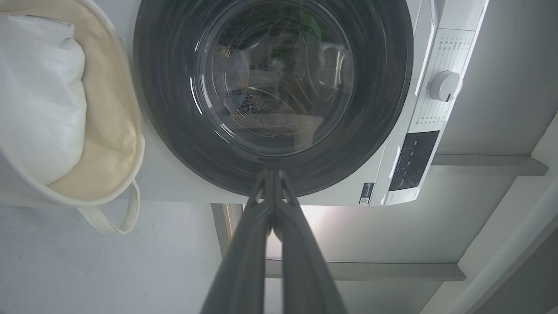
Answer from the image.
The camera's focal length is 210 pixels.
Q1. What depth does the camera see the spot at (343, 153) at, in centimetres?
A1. 44.0

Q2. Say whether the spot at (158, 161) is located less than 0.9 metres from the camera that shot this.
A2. Yep

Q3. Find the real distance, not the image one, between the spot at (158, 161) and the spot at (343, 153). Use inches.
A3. 17.2

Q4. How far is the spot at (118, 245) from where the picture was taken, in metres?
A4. 0.654

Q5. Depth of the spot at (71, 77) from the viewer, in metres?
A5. 0.379

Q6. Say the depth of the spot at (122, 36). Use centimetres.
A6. 38.1

